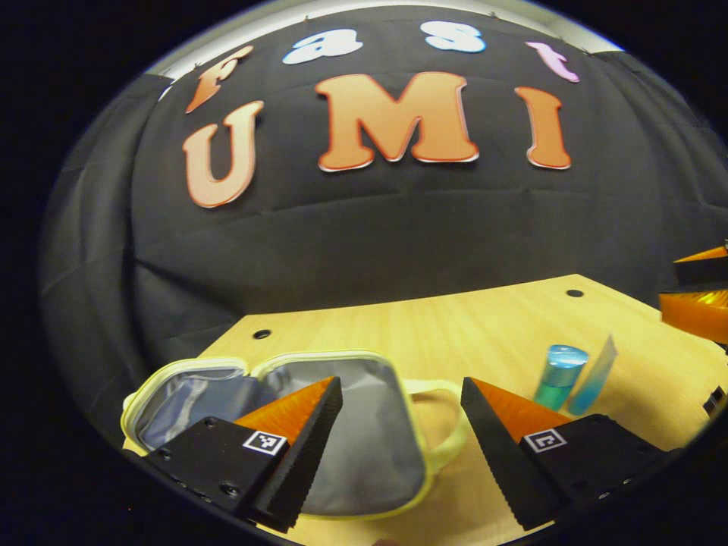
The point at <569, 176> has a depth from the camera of 18.9in.
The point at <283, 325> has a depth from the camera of 26.1in.
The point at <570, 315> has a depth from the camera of 16.3in.
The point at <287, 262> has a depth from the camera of 26.2in.
